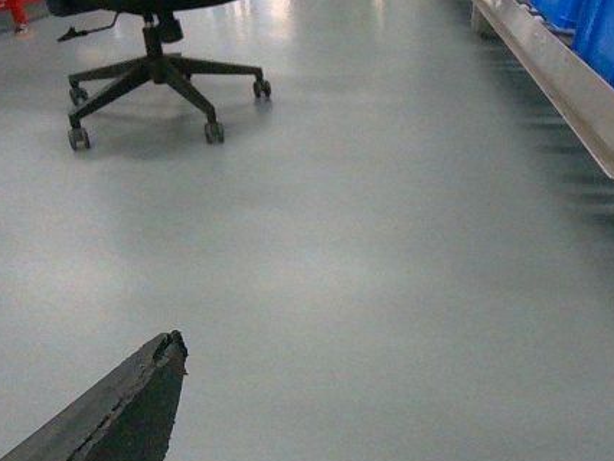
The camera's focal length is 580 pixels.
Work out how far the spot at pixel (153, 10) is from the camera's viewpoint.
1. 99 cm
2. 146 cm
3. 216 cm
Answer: 2
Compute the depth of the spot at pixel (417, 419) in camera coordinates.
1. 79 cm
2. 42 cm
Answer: 1
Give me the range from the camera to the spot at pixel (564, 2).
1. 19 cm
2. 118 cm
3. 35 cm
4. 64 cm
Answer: 2
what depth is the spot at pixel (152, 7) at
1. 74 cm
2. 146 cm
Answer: 2
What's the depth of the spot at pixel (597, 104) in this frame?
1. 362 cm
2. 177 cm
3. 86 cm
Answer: 3
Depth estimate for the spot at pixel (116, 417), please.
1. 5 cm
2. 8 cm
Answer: 2
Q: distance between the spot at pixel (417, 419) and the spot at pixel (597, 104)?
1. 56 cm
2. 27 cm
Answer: 1
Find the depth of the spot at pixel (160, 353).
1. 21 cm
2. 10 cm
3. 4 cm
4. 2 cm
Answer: 2
